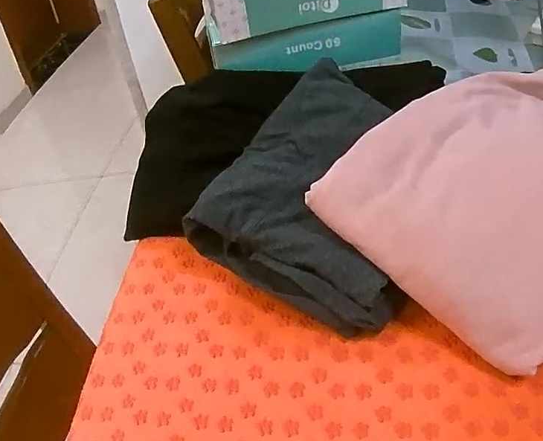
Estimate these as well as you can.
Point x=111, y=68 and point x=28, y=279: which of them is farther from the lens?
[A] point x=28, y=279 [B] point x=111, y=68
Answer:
B
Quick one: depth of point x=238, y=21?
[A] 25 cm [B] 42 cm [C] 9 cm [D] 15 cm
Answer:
B
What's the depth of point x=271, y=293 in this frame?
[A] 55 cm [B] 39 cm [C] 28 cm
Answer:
B
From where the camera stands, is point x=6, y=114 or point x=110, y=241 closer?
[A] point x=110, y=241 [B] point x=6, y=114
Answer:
A
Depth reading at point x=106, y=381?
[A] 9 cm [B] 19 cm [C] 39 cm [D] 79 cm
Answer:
C
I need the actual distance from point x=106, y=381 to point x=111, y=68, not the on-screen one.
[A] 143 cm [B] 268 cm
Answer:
B
